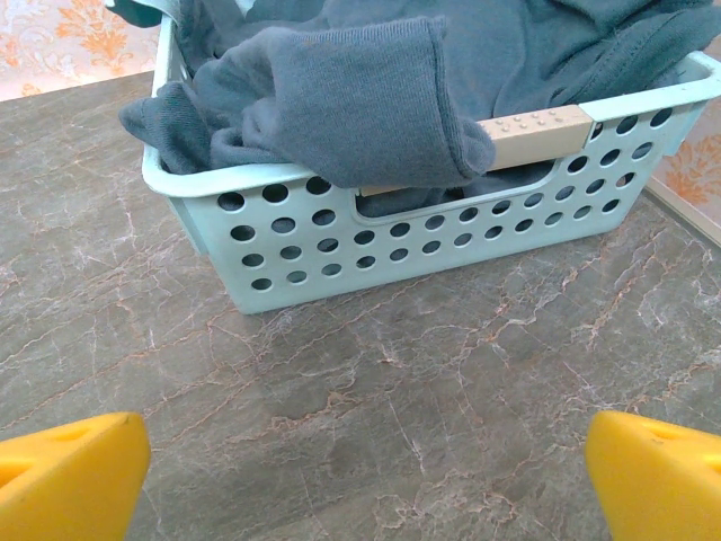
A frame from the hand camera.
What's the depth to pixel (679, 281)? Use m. 0.202 m
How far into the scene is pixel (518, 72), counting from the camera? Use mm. 217 mm
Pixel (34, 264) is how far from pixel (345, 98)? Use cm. 21.8 cm
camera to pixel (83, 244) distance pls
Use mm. 238 mm
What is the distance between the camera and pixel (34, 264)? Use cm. 22.9 cm
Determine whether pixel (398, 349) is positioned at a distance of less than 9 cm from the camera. no
